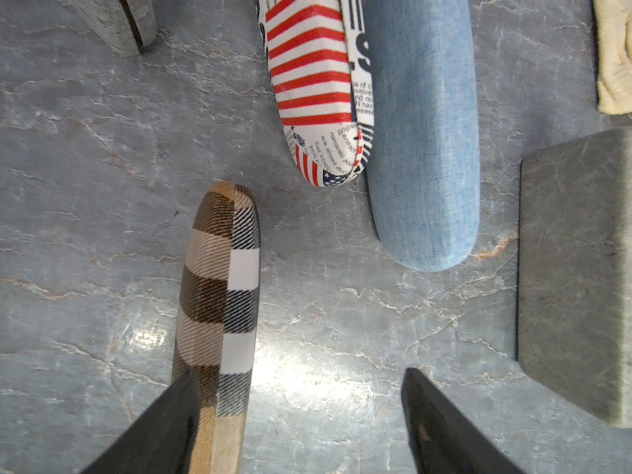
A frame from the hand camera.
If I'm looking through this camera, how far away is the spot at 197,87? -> about 15.1 cm
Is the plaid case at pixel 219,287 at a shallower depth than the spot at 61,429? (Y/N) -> Y
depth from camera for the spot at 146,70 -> about 14.3 cm
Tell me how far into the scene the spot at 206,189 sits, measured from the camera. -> about 15.6 cm
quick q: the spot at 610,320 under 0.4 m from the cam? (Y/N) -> Y
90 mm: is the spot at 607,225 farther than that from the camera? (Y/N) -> Y
